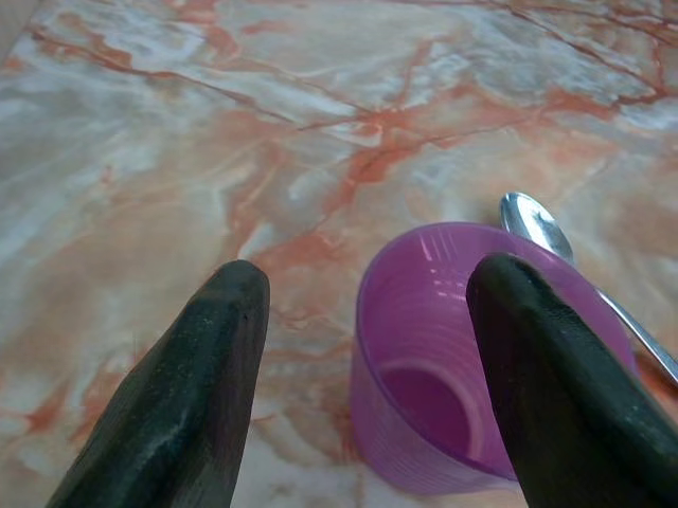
In three-dimensional space, how far apart are the spot at (x=113, y=367) and the cup seen at (x=445, y=370)? I need it in mm. Tell me briefly.
=> About 142 mm.
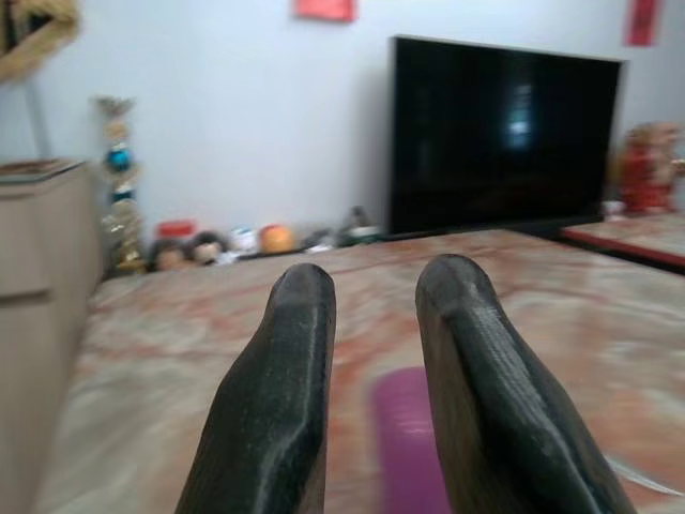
In three-dimensional space, how far apart are the spot at (x=626, y=379) and the spot at (x=118, y=475)? I need it in mm. Tell me briefly.
=> About 453 mm.
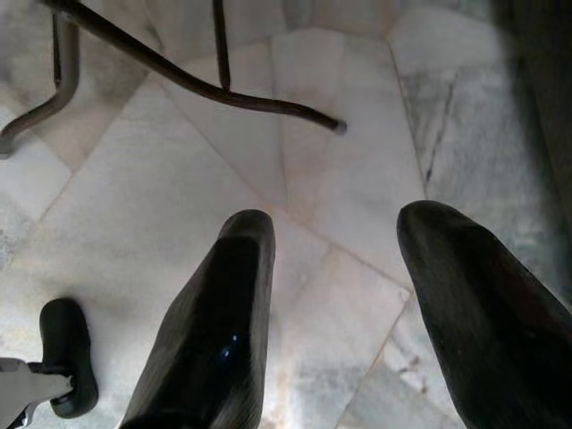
In three-dimensional space, how far apart are the spot at (x=140, y=284) and the pale tiled floor seen at (x=295, y=134)? I need it in mm. Tell me briefly.
=> About 391 mm.
